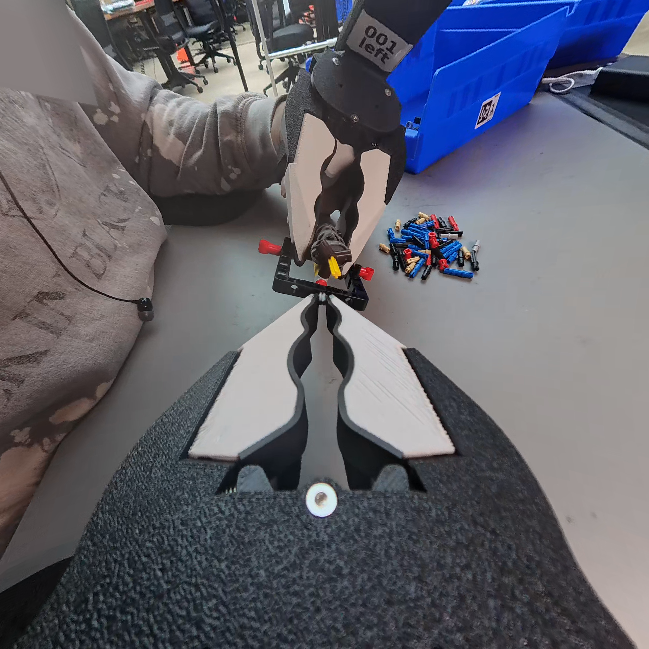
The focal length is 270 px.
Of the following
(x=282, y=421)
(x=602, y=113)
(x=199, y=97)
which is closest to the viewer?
(x=282, y=421)

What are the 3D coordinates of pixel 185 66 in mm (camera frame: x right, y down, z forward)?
(-2103, -3917, 4128)

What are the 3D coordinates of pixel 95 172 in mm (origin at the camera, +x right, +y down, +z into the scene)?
(-217, -143, 258)

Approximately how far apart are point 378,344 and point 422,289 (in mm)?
159

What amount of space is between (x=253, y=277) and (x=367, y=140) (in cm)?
15.9

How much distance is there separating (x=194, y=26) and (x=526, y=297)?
18.330ft

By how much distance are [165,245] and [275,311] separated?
0.657ft

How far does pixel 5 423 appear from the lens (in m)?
0.174

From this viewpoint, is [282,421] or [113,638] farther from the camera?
[282,421]

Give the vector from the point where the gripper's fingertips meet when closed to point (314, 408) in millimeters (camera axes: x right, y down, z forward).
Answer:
(-7, 73, 37)

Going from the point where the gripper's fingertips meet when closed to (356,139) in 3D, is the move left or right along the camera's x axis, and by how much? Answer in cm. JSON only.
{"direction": "right", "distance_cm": 2.4}

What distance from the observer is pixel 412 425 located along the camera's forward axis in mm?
70

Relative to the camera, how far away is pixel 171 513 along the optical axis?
0.053 m

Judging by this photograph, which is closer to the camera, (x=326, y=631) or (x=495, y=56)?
(x=326, y=631)

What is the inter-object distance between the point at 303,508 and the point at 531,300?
0.787 ft

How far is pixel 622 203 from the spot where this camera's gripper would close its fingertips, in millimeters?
324

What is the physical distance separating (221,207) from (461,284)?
298mm

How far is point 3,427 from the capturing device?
0.174 metres

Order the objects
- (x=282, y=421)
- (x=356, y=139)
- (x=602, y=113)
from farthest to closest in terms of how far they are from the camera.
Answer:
(x=602, y=113) > (x=356, y=139) > (x=282, y=421)

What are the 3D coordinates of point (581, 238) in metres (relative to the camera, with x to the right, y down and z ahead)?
(0.230, -0.077, 0.244)

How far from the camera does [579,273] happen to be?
0.222 meters

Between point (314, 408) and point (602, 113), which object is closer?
point (314, 408)

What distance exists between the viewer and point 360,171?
7.71 inches

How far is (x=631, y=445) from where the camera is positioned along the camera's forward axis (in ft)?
0.492

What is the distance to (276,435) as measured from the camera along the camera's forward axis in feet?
0.220

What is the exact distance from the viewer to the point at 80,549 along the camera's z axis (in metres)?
0.048

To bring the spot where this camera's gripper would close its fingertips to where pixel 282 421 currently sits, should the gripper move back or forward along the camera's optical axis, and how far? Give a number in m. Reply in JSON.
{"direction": "back", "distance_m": 0.082}
